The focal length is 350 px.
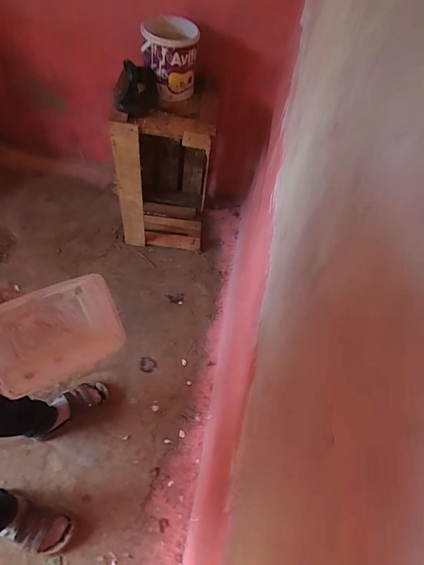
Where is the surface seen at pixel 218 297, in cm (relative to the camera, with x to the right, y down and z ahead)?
(2.7, 6.5, 149.0)

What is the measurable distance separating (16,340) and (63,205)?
1335 mm

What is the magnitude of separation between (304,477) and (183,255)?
1.181 meters

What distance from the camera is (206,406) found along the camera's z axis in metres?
1.229

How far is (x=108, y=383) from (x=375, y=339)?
102.7 cm

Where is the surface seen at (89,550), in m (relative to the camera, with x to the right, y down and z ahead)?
(-0.346, 0.757, 0.984)

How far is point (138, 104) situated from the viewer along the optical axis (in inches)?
44.29

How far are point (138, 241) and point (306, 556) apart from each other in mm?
1304

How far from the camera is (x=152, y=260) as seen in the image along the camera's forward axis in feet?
5.096

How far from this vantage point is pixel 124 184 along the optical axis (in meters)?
1.315

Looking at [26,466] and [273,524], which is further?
[26,466]

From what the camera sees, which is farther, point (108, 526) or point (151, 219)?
point (151, 219)

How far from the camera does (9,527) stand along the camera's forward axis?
94.2 cm

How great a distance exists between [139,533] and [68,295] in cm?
86.0

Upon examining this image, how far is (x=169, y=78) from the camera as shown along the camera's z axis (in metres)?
1.168

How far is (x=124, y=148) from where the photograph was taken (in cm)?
117.1

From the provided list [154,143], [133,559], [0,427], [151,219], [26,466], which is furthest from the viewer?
[151,219]

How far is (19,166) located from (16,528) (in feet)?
5.571

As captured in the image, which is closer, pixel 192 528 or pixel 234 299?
pixel 192 528

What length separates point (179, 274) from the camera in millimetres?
1532

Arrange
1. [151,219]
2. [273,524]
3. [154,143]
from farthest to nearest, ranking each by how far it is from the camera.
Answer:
[151,219], [154,143], [273,524]

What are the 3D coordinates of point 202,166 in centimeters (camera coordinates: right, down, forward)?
(-4.4, -52.8, 158.0)

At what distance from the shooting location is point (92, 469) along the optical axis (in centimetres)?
110.0
